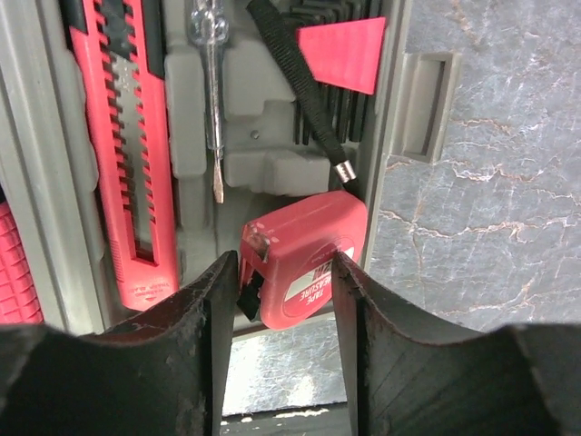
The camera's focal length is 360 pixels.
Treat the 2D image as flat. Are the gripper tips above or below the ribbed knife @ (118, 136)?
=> Below
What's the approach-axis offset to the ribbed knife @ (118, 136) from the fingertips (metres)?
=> Roughly 0.010m
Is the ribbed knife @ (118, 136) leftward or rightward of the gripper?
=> Left
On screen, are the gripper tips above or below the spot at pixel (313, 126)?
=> Below
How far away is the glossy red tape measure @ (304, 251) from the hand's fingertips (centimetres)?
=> Roughly 2.1cm
